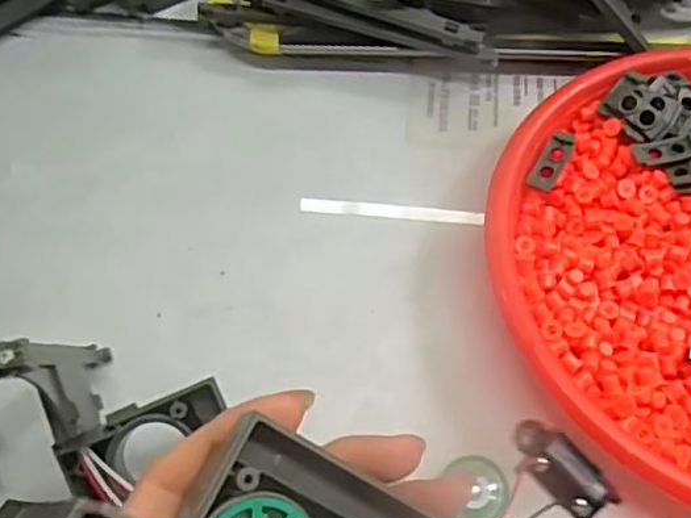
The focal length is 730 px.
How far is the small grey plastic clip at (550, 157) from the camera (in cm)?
36.1
